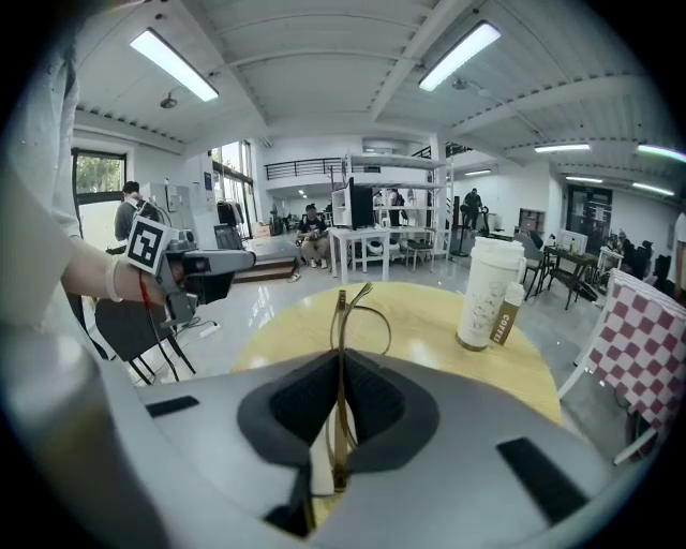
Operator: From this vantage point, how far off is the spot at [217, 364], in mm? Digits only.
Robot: 1009
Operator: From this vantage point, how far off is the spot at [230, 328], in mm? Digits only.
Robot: 1428
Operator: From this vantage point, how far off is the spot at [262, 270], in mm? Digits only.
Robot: 2769
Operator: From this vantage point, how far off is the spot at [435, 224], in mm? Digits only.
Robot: 3119
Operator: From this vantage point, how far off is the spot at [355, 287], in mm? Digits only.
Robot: 516
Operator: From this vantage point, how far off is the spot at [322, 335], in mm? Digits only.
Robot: 324
